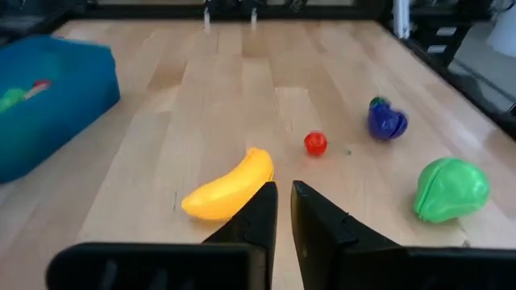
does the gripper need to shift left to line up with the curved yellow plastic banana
yes
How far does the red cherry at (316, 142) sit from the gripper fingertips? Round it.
~17 centimeters
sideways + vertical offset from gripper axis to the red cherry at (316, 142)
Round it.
right: 5 centimeters, then down: 3 centimeters
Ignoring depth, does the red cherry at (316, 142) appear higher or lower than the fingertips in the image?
higher
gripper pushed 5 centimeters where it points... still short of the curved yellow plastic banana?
yes
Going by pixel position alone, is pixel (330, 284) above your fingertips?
no
